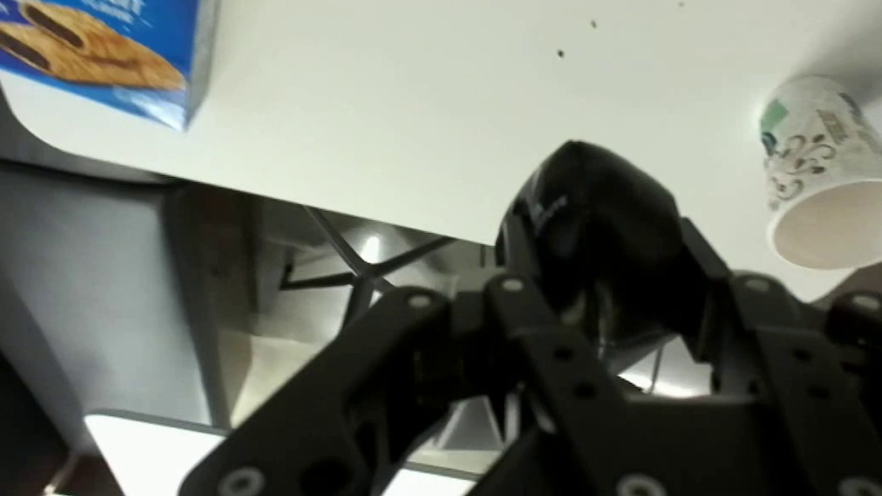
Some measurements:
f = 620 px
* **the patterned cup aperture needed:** 12 cm
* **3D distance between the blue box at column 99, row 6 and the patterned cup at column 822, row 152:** 44 cm
